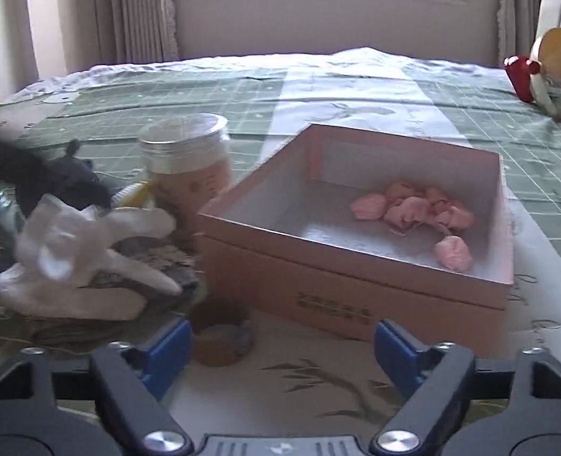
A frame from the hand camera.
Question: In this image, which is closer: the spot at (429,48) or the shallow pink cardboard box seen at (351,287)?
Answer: Closer: the shallow pink cardboard box seen at (351,287)

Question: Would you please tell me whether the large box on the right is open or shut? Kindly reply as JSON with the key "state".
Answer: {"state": "open"}

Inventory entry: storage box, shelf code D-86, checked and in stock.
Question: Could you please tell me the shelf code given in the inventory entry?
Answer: The shelf code is D-86.

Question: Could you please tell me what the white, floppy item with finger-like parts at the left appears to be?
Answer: A white glove

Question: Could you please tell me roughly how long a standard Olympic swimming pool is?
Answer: A standard Olympic swimming pool is 50 metres long.

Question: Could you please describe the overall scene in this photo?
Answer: A two-fingered gripper with blue parts reaches in over a surface covered by a pale and green patterned cloth. Several items are laid out on the cloth, including a container with a few small things inside, a jar and a white glove-like item. Curtains and a pale panel can be seen at the back.

